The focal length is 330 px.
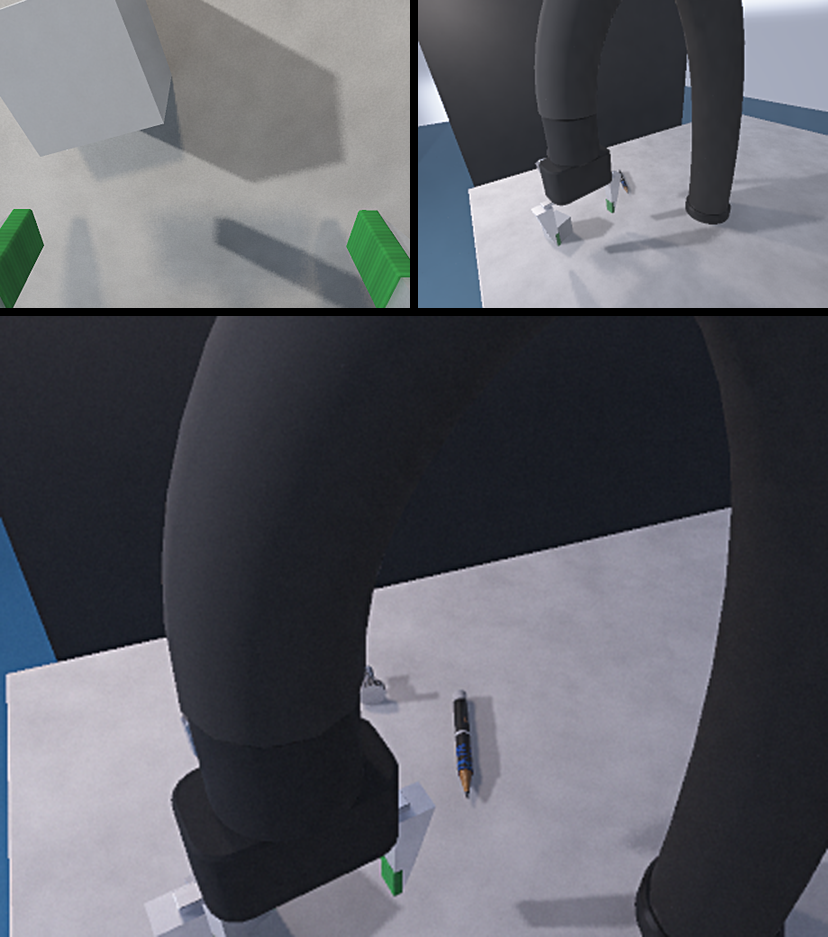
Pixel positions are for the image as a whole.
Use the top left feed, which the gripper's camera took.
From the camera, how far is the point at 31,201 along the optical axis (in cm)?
15.4

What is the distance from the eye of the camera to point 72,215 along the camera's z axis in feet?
0.523

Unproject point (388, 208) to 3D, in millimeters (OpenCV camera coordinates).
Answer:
(87, 26, 162)

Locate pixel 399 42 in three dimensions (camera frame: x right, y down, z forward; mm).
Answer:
(68, -39, 119)

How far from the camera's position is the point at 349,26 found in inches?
4.55

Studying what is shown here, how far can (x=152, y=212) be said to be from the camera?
16.0 centimetres

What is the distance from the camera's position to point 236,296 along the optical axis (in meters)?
0.197

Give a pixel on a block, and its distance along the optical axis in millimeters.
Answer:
(76, 60), 81 millimeters

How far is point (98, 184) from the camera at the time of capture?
150 mm

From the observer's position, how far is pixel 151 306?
0.662 feet

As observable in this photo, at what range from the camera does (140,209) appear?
0.159 meters
